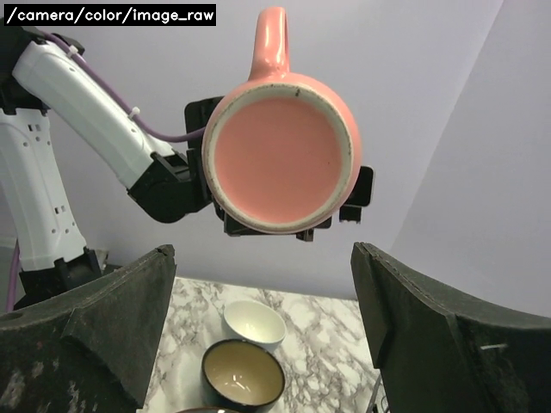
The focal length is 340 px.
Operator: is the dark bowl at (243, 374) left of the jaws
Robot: Yes
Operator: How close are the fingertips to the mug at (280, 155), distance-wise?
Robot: 45mm
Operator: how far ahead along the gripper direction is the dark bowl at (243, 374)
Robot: 59mm
